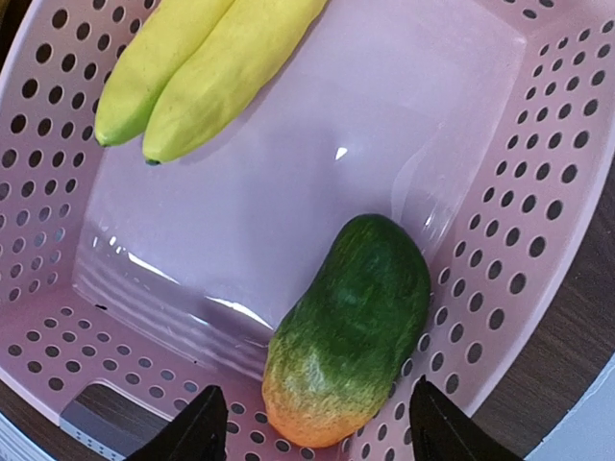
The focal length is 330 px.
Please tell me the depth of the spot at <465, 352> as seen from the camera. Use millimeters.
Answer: 106
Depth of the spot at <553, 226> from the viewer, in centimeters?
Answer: 9.1
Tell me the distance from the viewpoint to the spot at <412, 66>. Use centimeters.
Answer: 14.9
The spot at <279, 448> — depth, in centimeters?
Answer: 13.9
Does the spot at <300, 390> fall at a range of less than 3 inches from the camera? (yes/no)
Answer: No
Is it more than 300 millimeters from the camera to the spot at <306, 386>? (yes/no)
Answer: No
